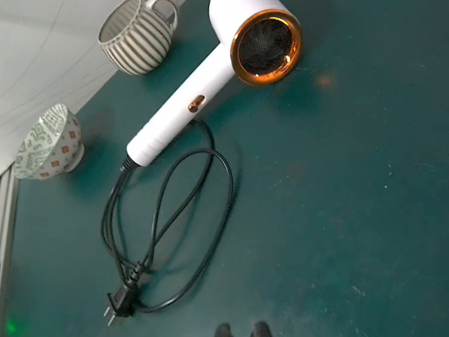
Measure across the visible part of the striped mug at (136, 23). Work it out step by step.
Physical size ≈ 10.7 cm
Endpoints: (119, 6), (166, 53)
Size in the image = sqrt((166 - 119)^2 + (53 - 6)^2) = 66 px
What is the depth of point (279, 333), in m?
0.247
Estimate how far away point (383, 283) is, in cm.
22.6
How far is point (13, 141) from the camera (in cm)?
66.7
